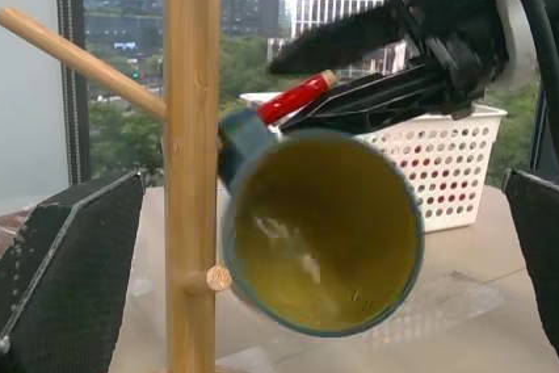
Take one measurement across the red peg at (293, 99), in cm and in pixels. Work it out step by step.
Real size ≈ 3.6 cm
Edge pixels: (260, 118), (335, 77)
Apparent size = √((335 − 260)² + (118 − 77)²) = 85 px
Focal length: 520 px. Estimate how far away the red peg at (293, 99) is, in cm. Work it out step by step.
Distance = focal length × real size / apparent size = 520 × 3.6 / 85 = 22.0 cm
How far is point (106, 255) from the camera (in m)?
0.083
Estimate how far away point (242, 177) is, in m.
0.202
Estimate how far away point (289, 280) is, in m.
0.216
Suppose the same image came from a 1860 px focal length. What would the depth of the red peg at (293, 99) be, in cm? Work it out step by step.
Distance = focal length × real size / apparent size = 1860 × 3.6 / 85 = 78.8 cm
